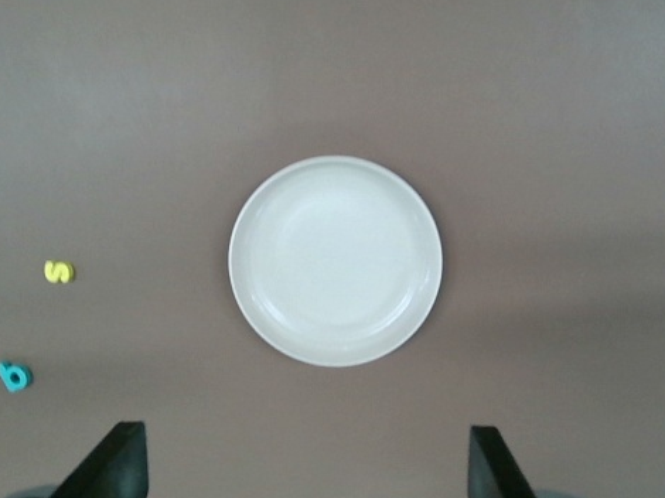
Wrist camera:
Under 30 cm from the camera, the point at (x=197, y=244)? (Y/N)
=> N
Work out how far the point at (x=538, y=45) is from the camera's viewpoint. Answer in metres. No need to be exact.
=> 0.48 m
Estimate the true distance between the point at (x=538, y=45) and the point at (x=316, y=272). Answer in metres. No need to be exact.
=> 0.29 m
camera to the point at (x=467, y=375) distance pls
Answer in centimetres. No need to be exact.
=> 54 cm
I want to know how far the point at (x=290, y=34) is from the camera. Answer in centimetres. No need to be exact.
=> 49 cm
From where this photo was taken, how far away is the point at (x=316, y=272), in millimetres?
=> 531 mm
